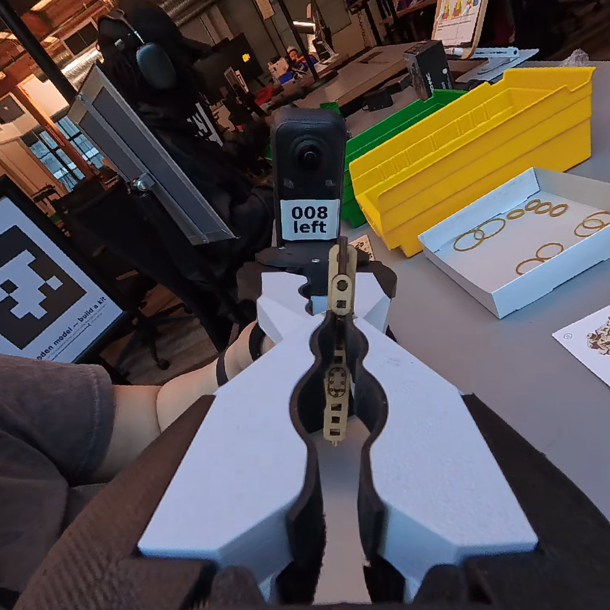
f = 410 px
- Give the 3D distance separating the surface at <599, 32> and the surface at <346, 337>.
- About 458.2 cm apart.
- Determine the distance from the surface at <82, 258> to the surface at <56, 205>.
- About 181.7 cm, straight-line.
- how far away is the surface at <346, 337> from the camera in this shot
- 12.4 cm, roughly.
